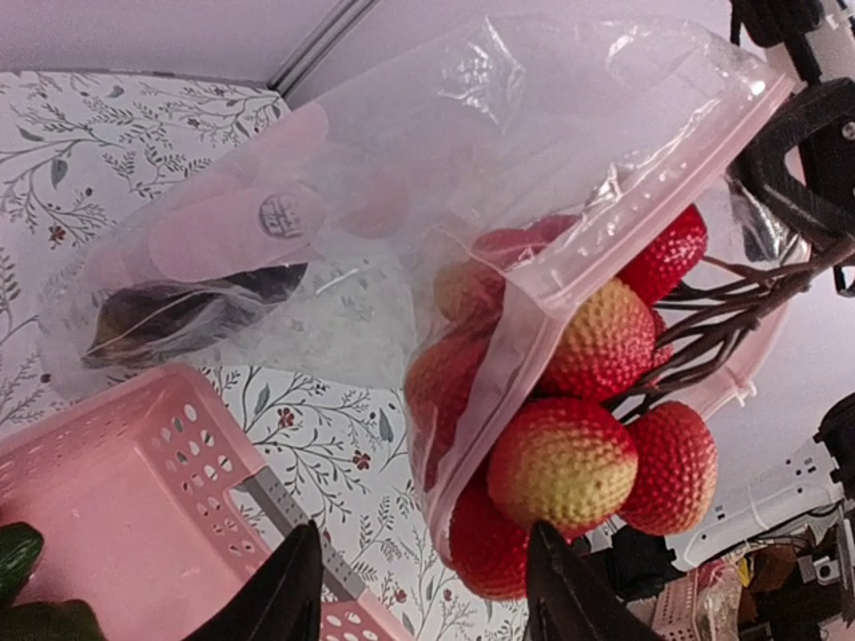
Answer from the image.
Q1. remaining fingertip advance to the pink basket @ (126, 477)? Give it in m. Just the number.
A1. 0.084

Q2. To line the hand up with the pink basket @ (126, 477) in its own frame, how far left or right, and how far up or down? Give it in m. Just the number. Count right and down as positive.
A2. [-0.166, 0.083]

